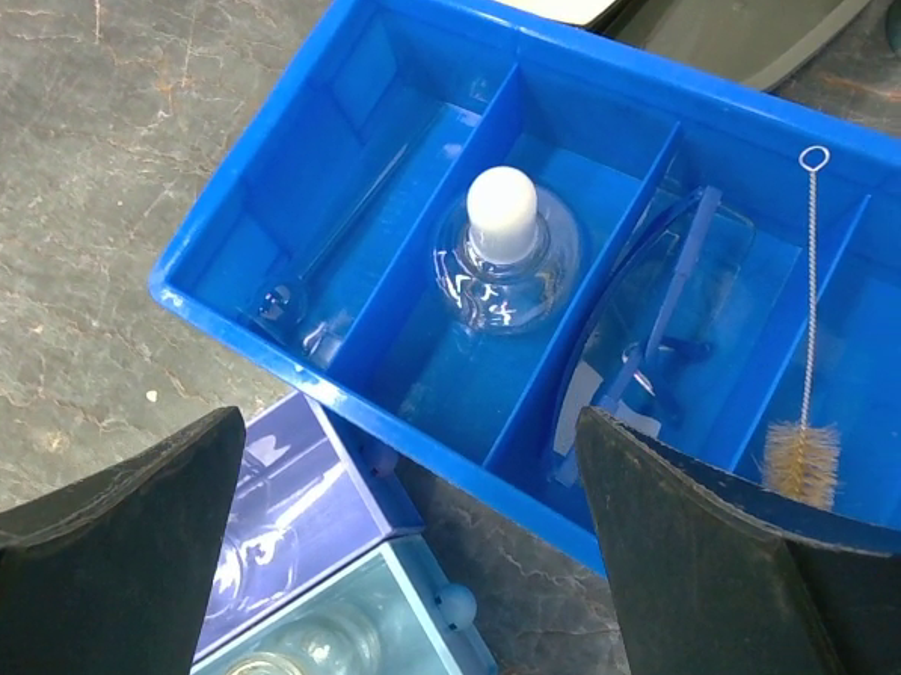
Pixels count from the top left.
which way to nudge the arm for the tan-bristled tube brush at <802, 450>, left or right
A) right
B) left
A
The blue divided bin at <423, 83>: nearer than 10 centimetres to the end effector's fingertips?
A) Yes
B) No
B
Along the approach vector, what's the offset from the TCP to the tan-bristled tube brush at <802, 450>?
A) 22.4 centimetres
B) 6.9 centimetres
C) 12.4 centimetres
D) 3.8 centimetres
D
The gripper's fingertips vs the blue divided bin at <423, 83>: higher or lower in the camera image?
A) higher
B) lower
B
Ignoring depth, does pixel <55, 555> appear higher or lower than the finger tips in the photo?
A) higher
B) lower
B
